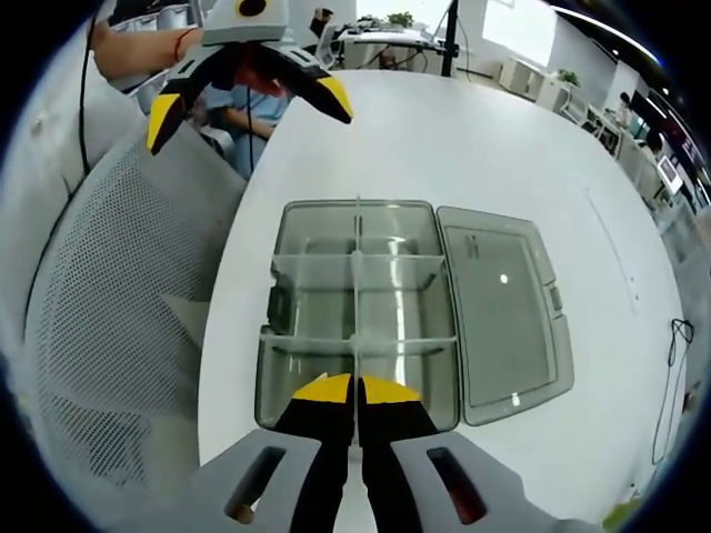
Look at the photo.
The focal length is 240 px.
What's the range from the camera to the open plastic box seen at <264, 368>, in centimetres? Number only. 12.1
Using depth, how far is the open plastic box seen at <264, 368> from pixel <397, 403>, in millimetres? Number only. 80
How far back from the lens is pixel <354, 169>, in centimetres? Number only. 26.0
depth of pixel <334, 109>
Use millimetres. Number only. 153
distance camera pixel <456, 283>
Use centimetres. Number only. 15.9
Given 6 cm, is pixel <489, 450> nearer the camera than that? No
